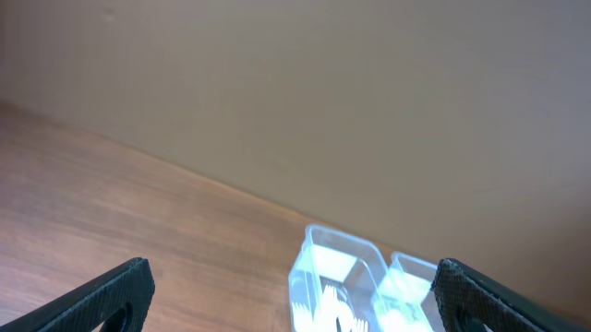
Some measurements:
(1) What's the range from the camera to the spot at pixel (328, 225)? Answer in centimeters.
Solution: The camera is separated from the spot at pixel (328, 225) by 70.3 centimeters.
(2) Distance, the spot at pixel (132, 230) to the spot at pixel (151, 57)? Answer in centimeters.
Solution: The spot at pixel (132, 230) and the spot at pixel (151, 57) sit about 32.5 centimeters from each other.
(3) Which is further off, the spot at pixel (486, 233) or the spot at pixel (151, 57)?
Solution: Of the spot at pixel (486, 233) and the spot at pixel (151, 57), the one with the larger depth is the spot at pixel (486, 233).
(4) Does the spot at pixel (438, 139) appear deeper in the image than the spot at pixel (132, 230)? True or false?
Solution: True.
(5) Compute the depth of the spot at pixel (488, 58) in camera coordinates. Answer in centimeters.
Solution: The distance between the lens and the spot at pixel (488, 58) is 55.3 centimeters.
